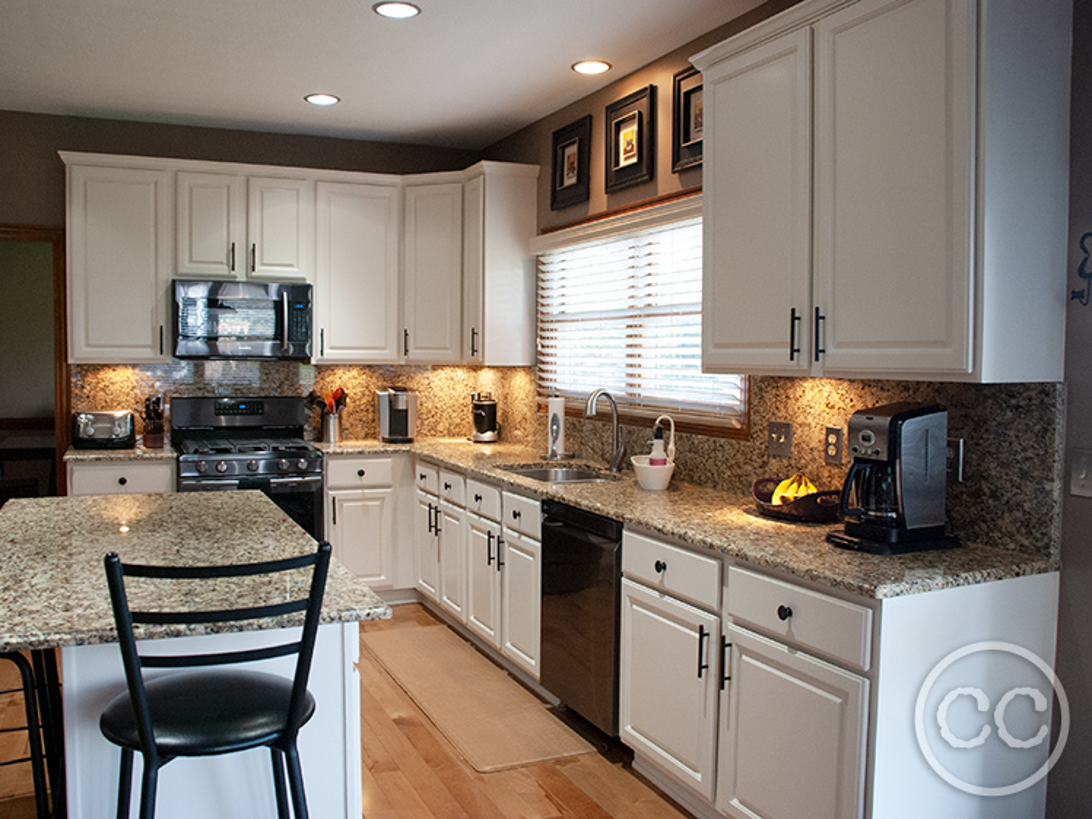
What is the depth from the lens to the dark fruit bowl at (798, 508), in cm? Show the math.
Edge pixels: (751, 494), (839, 510)
True span parallel to the image plane ~ 26.5 cm
Span in the image = sqrt((839 - 751)**2 + (510 - 494)**2) = 89 px
Focal length ~ 940 px
Distance from the camera = focal length * true span / span in the image = 940 * 26.5 / 89 = 279.9 cm
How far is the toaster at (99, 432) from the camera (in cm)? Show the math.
Edge pixels: (71, 430), (134, 430)
True span parallel to the image plane ~ 32.2 cm
Span in the image = 134 - 71 = 63 px
Distance from the camera = focal length * true span / span in the image = 940 * 32.2 / 63 = 480.4 cm
